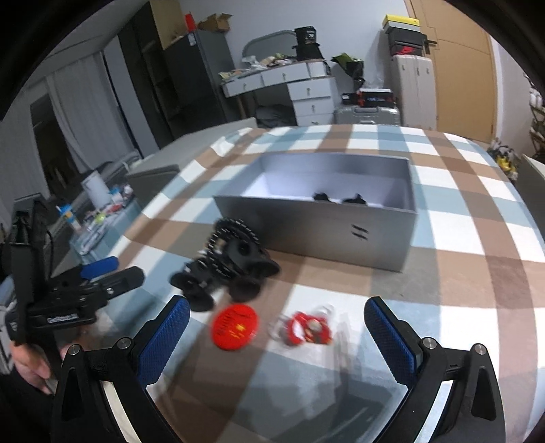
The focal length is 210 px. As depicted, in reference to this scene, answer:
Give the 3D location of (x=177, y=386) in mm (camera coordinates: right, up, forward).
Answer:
(-81, -121, 124)

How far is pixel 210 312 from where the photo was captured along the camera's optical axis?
17.6 centimetres

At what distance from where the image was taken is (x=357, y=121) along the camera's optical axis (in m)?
1.189

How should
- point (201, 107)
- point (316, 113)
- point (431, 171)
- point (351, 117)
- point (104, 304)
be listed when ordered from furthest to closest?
1. point (201, 107)
2. point (316, 113)
3. point (351, 117)
4. point (431, 171)
5. point (104, 304)

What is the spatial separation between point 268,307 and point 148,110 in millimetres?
2992

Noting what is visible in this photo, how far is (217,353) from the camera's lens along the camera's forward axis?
14.5 cm

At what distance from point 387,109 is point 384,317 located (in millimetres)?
1451

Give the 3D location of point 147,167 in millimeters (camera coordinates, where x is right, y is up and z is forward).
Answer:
(-417, 220, 551)

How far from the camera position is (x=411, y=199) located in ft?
0.459

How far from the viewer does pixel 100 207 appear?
0.850 m

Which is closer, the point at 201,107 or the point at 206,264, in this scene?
the point at 206,264

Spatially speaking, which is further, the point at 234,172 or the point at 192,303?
the point at 234,172

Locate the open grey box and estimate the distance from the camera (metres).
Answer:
(382, 239), 0.144 metres

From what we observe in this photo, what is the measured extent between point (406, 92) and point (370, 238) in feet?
5.191

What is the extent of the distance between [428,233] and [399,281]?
7.3 cm

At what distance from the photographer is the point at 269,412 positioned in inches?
4.08

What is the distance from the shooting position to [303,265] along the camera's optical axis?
19.2 centimetres

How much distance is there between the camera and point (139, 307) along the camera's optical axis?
0.196m

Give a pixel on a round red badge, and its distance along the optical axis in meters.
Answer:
[234,327], 0.152 meters
